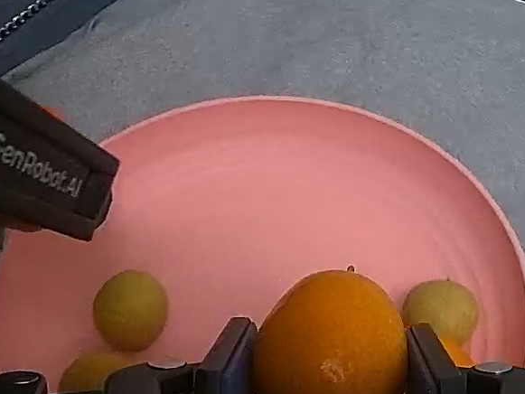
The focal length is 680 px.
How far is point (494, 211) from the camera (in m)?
0.254
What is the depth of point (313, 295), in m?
0.133
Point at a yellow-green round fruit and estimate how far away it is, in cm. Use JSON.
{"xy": [130, 304], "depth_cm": 23.2}
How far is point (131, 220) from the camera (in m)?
0.274
